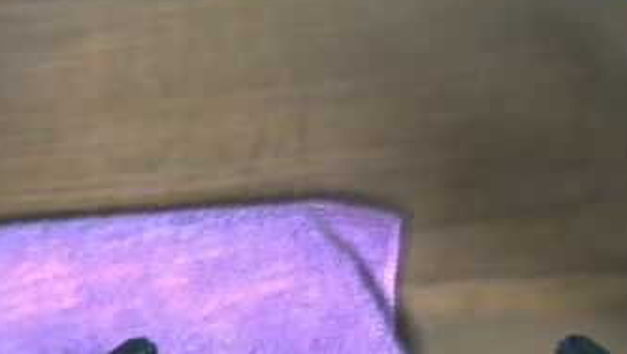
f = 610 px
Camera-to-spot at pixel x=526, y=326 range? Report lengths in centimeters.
26.2 centimetres.
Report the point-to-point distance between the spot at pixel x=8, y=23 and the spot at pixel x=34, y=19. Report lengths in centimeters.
1.5 centimetres.
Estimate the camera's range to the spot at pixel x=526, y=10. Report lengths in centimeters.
31.4 centimetres.
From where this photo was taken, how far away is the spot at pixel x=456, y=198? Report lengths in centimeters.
28.4 centimetres.
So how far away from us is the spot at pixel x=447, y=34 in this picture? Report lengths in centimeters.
31.3 centimetres.
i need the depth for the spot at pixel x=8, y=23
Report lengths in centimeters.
34.0 centimetres.
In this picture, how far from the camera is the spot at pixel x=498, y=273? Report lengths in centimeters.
27.1 centimetres.
